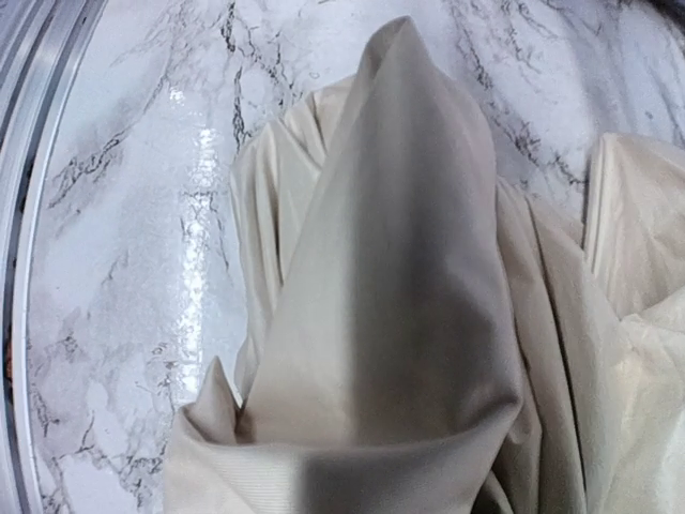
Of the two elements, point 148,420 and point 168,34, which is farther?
point 168,34

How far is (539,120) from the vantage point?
126 mm

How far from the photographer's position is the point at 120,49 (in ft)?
0.414

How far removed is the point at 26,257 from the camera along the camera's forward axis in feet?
0.370

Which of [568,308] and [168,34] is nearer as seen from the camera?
[568,308]

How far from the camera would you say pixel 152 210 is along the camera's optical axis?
0.116 m

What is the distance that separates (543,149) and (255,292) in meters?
0.118

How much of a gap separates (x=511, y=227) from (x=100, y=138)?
5.98 inches

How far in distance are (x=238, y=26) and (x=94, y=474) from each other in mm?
184

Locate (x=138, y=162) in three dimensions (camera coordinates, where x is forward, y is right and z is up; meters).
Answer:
(0.118, -0.070, 0.034)

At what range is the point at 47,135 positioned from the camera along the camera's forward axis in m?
0.121

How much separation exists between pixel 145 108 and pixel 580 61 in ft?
0.638

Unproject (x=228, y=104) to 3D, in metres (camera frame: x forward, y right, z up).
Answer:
(0.122, -0.038, 0.054)

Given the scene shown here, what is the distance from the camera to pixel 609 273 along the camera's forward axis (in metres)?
0.108

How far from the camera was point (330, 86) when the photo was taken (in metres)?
0.122

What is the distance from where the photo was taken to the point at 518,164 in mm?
122
